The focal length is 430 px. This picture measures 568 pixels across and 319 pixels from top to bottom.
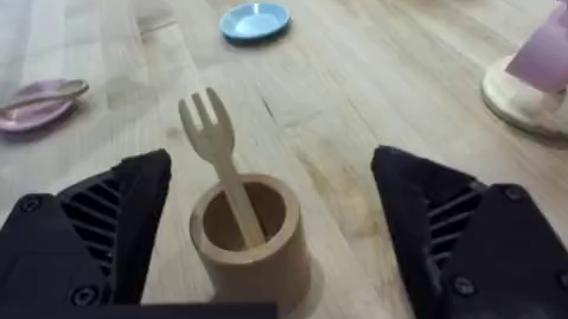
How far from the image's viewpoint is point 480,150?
306 mm

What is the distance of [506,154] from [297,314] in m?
0.180

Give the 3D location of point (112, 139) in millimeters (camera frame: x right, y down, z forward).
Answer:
(-148, -17, 369)

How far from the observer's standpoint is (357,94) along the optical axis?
0.368 metres

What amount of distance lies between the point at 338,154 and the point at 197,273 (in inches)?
5.12

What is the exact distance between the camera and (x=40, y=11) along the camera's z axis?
596 millimetres

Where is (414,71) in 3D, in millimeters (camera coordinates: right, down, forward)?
(114, -77, 381)

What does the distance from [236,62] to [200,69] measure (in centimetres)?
3.6

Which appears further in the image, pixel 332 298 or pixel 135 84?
pixel 135 84

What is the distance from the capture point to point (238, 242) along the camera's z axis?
0.822 ft

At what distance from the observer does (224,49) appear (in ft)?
1.483

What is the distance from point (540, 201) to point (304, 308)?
0.520 ft

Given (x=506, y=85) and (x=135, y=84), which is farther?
(x=135, y=84)

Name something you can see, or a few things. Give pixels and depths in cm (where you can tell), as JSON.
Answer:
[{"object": "wooden coaster", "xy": [553, 110], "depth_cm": 31.1}, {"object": "light-blue plate", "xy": [255, 20], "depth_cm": 48.0}, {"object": "pink mug", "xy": [562, 42], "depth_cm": 25.6}, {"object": "wooden cup", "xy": [250, 248]}, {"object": "wooden spoon", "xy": [32, 101], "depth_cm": 40.3}]

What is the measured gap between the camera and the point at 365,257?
258 millimetres

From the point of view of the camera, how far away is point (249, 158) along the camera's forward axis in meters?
0.331

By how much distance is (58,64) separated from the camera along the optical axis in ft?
1.568

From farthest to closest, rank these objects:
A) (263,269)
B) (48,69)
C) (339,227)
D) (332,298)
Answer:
(48,69)
(339,227)
(332,298)
(263,269)
